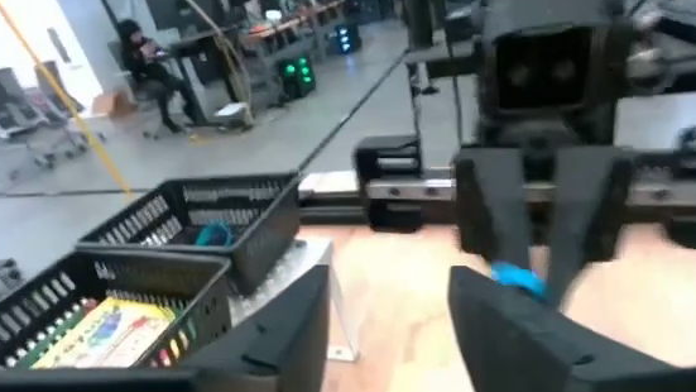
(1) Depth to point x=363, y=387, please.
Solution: Approx. 36.6 centimeters
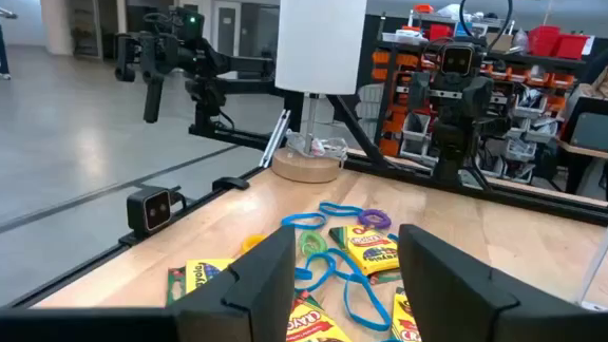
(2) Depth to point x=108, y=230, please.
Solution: Approx. 193.2 centimeters
